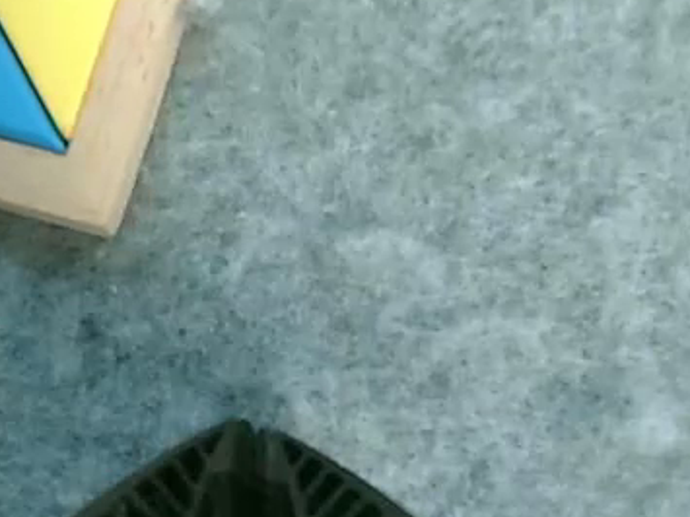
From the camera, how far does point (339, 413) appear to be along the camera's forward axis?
0.433ft

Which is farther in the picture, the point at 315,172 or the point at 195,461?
the point at 315,172

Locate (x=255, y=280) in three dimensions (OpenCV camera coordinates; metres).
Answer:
(-0.014, 0.003, 0.135)

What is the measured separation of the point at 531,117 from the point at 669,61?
0.03 metres

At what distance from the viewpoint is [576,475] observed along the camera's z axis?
0.13m

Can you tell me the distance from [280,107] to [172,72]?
1.8cm

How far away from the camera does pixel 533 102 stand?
14.4cm

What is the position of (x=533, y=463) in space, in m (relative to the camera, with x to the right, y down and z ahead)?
(0.028, 0.031, 0.132)

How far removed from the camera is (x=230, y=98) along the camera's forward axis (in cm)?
14.1

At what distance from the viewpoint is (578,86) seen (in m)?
0.14

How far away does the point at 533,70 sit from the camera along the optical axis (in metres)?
0.14

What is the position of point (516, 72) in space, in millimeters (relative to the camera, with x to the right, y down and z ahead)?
(28, -30, 145)

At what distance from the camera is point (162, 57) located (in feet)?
0.44

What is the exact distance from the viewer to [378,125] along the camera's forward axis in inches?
5.57

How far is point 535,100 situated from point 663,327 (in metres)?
0.04

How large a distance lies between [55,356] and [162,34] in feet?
0.17

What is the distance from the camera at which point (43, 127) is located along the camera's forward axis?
0.13 meters

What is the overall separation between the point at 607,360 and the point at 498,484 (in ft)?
0.08

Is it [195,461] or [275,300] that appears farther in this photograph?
[275,300]

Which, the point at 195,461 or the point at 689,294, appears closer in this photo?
the point at 195,461
